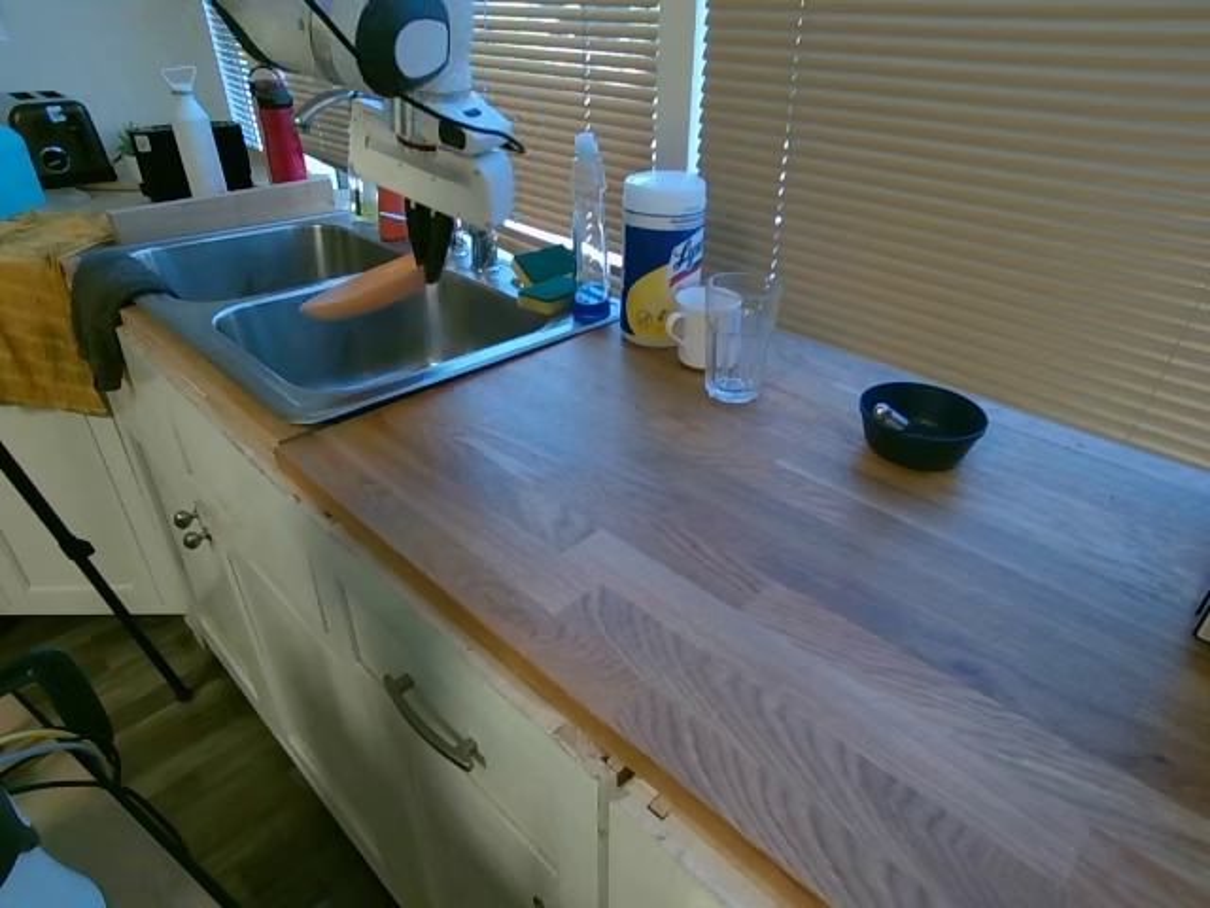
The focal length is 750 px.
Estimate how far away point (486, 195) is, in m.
0.71
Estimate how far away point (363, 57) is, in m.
0.58
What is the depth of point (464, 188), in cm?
72.9
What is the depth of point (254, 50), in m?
0.64
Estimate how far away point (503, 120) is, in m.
0.71
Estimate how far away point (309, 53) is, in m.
0.59
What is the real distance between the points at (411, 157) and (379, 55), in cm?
17.0
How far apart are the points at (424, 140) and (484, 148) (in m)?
0.07
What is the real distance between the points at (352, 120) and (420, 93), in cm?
12.5
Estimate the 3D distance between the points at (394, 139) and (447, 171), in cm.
6.7
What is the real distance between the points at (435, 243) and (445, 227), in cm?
1.9
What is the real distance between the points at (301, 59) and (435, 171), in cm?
16.0
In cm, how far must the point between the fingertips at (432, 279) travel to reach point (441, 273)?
1.3
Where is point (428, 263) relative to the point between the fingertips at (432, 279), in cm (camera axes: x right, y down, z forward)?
0.2, -1.1, -2.6
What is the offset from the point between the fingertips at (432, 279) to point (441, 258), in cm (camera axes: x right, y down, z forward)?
1.6, -1.8, -2.3
